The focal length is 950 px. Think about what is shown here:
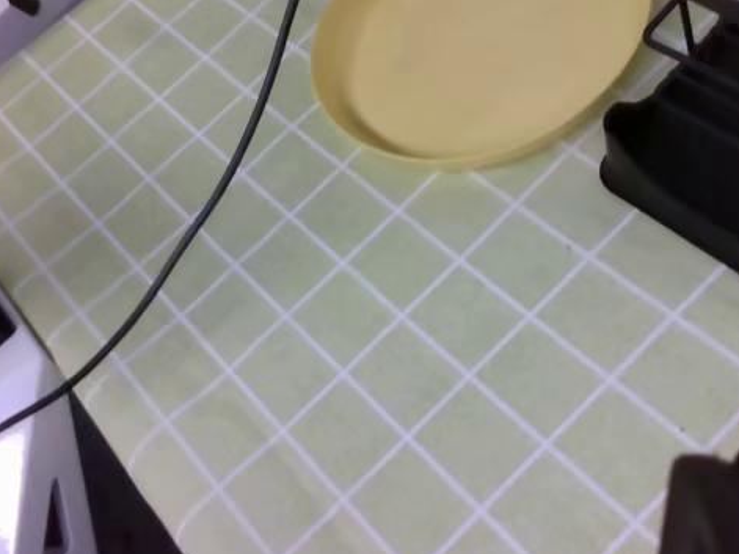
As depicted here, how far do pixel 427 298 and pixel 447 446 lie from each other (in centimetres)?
8.4

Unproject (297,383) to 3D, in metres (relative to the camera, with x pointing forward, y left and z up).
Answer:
(0.526, 0.040, -0.059)

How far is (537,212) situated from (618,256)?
5.2cm

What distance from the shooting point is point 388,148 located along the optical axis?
57.4 centimetres

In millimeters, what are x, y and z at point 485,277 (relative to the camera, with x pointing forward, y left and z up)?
(517, -63, 0)

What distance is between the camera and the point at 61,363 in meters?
0.587

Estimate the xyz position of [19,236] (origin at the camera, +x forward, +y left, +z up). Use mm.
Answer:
(644, 237, 28)

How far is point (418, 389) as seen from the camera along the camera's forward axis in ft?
1.645

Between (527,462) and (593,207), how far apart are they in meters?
0.142

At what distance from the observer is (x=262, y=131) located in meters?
0.615

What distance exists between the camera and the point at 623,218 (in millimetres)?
506

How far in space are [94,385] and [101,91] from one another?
22.7 cm

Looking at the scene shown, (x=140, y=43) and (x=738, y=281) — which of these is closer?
(x=738, y=281)

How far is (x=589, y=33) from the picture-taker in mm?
563

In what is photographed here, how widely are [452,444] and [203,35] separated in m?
0.355

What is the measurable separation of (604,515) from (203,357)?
241 mm

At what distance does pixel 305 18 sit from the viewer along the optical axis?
64.9 centimetres

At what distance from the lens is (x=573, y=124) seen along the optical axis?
0.534 metres

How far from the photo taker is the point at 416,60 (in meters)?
0.597

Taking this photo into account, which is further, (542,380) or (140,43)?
(140,43)
